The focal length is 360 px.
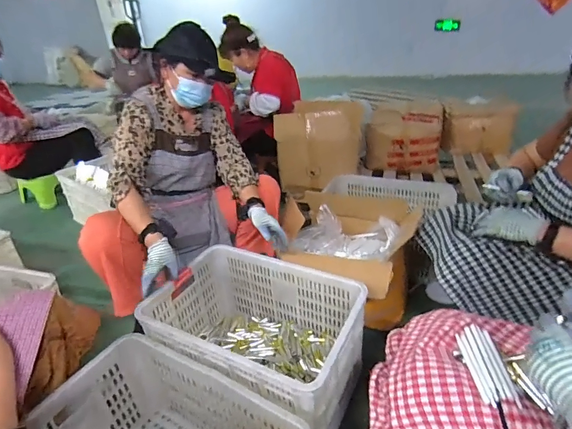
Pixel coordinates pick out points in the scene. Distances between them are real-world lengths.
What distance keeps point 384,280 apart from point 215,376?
1.710 feet

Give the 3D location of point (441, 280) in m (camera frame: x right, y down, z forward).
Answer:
(0.403, 0.171, 0.936)

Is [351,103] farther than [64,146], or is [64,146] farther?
[64,146]

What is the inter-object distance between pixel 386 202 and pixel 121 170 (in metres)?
0.864

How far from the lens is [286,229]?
1241 millimetres

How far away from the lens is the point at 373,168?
2036 mm

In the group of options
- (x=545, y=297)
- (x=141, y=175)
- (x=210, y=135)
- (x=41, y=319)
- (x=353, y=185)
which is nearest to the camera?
(x=41, y=319)

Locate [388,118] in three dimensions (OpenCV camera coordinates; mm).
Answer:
(555, -522, 1967)

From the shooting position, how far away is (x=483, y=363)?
629mm

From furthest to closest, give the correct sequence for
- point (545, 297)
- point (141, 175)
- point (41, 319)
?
point (141, 175) > point (545, 297) > point (41, 319)

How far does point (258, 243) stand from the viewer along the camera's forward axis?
1345mm

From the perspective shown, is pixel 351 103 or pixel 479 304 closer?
pixel 479 304

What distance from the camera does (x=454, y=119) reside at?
215.1cm

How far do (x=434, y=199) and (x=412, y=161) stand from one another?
42.0 centimetres

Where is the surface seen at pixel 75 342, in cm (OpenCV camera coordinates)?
(-50.6, 30.7, 87.7)

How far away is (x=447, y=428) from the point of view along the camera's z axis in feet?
1.887

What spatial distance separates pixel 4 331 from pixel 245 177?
74.4cm

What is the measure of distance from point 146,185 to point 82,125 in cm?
121.0

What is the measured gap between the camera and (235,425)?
0.818m

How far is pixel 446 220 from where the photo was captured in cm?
102.0

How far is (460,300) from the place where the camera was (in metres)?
0.913

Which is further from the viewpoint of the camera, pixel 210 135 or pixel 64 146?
pixel 64 146

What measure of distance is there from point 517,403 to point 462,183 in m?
1.505
